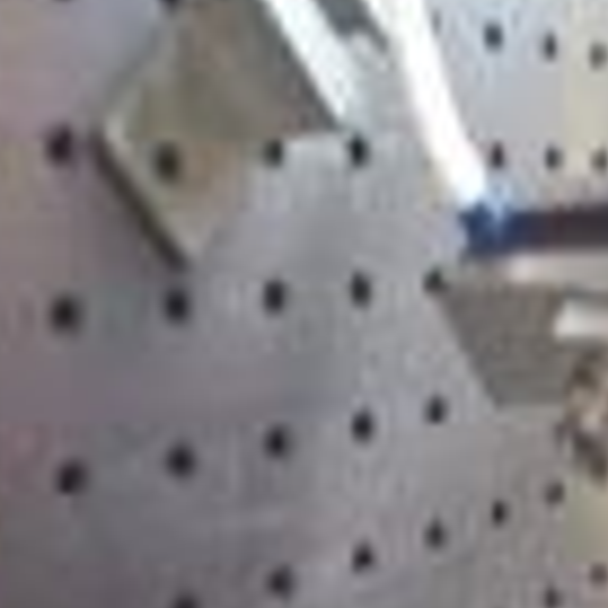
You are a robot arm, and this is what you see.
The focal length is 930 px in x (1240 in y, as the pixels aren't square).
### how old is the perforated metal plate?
Can't tell its age from a photo.

### how much behind the surface at column 198, row 515 is the surface at column 383, row 330
Report lengths in centimeters.
~3.0 centimeters

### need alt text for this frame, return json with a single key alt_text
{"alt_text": "Blurry close-up of a grey perforated metal surface with metal parts and a white tube ending in a blue fitting"}

### Determine whether the surface at column 39, row 286 is positioned at a distance of less than 30 centimeters from the camera. Yes or no?
yes

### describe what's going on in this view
It's a blurry close-up of a grey metal surface with rows of dark round holes. An angled metal piece sits at the upper left, and a white tube or cable comes down from the top to a blue end. More metal parts are at the right edge, and nothing is clearly being gripped.

### Okay, the surface at column 480, row 154 versus the bracket @ column 259, row 39: which one's closer to the camera?
the bracket @ column 259, row 39

### Does the surface at column 224, row 330 sit beyond the 35 centimeters mark from the camera? Yes or no?
no

